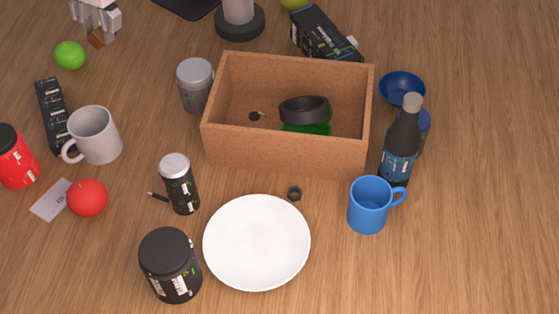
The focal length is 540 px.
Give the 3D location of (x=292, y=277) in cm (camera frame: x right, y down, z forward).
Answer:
(2.3, 20.6, 91.9)

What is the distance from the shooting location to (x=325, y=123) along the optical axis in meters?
1.066

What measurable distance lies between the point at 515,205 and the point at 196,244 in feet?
1.923

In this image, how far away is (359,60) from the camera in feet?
3.691

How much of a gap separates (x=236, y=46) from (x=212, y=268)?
22.52 inches

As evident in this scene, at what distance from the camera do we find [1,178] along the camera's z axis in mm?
1001

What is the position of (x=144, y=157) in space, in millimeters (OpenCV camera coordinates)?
(-269, 2, 1075)

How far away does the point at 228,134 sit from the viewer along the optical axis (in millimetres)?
970

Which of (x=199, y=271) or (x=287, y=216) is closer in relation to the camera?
(x=199, y=271)

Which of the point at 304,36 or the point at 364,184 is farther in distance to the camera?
the point at 304,36

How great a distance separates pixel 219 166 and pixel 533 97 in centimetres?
67.9

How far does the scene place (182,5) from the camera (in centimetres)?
133.5

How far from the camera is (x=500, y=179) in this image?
3.363 feet

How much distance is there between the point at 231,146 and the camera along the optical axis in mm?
997

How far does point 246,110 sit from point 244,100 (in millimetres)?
29

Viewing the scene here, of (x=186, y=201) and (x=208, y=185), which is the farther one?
(x=208, y=185)

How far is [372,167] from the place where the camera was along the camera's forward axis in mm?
1049
